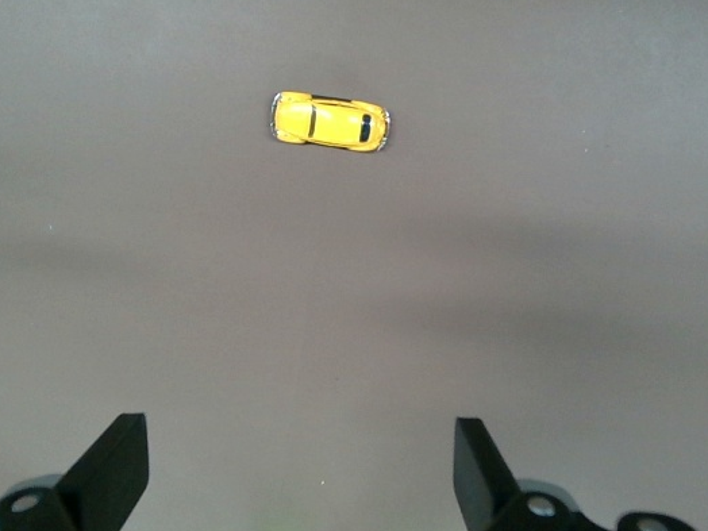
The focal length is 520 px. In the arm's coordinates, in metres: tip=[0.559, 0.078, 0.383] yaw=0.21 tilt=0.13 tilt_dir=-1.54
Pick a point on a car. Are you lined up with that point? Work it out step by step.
Car: at (330, 120)
Where the gripper would land: (333, 206)
Error right in the image: about -0.002 m
Error up in the image: about 0.086 m
Image right, in the arm's axes = (cos(yaw), sin(yaw)) = (cos(0.21), sin(0.21)) = (0.978, 0.208)
Image up, in the arm's axes = (-sin(yaw), cos(yaw)) = (-0.208, 0.978)
Move = error right * image right + error up * image up = -0.002 * (0.978, 0.208) + 0.086 * (-0.208, 0.978) = (-0.020, 0.084) m
New position = tip + move = (0.559, 0.078) + (-0.020, 0.084) = (0.539, 0.162) m
Distance to move = sqrt((-0.020)^2 + 0.084^2) = 0.086 m
Lined up (within 0.02 m)? 0.086 >= 0.02, so no
